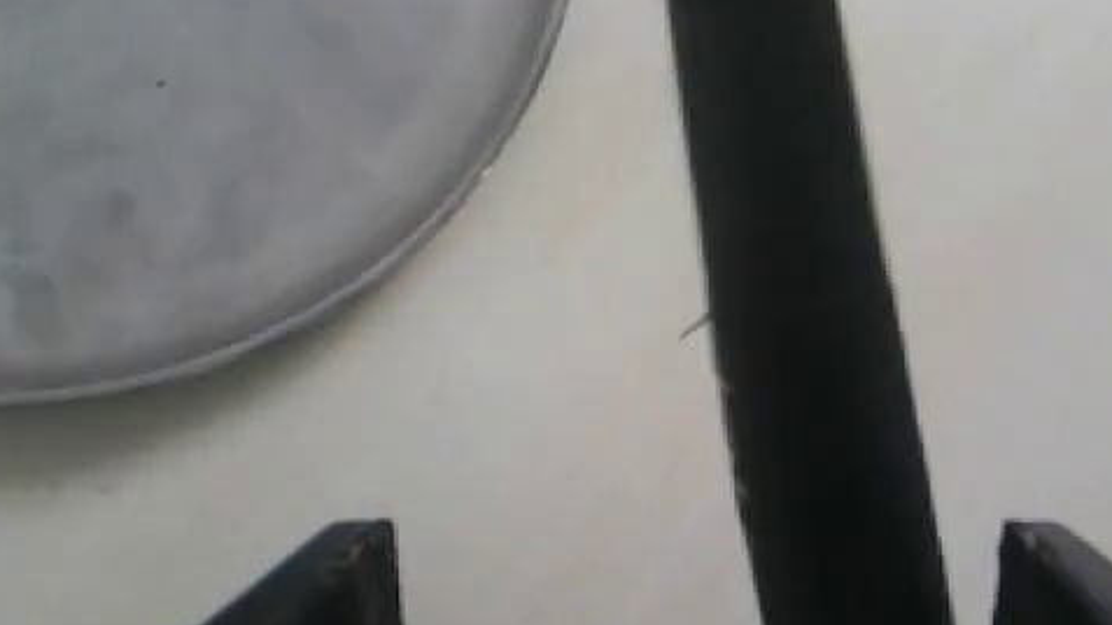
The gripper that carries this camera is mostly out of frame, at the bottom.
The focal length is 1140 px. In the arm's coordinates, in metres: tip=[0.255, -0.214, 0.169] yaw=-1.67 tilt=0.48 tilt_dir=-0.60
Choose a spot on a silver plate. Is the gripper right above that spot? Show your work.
Silver plate: at (255, 17)
Where the gripper would land: (524, 461)
Error right in the image ~ -0.070 m
Error up in the image ~ 0.115 m
Image right, in the arm's axes = (cos(yaw), sin(yaw)) = (cos(-1.67), sin(-1.67)) = (-0.099, -0.995)
Image up, in the arm's axes = (-sin(yaw), cos(yaw)) = (0.995, -0.099)
Move = error right * image right + error up * image up = -0.070 * (-0.099, -0.995) + 0.115 * (0.995, -0.099) = (0.121, 0.058) m
Goal = tip + move = (0.255, -0.214) + (0.121, 0.058) = (0.376, -0.156) m
Length of the move = sqrt(0.121**2 + 0.058**2) = 0.134 m
Lined up (within 0.02 m)? 0.134 >= 0.02, so no
